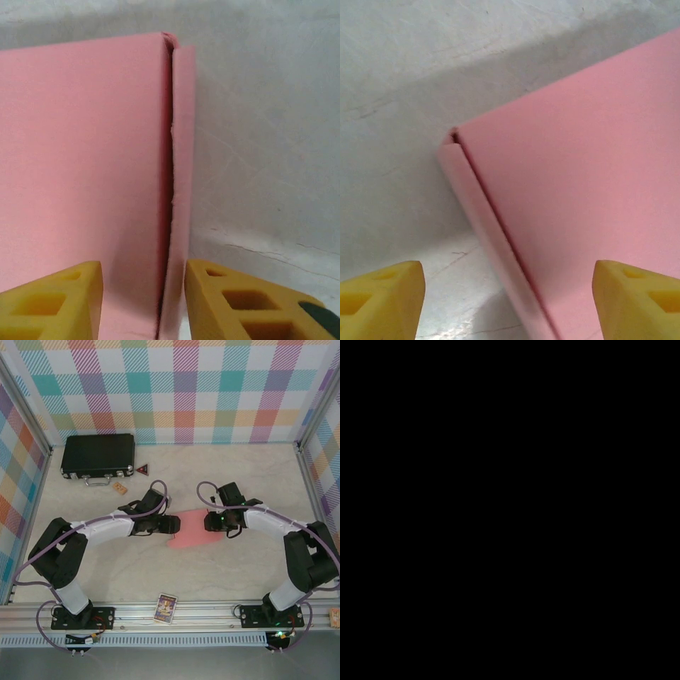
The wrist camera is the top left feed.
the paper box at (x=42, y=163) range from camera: 115 millimeters
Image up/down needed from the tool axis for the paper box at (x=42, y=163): up
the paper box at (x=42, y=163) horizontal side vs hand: left
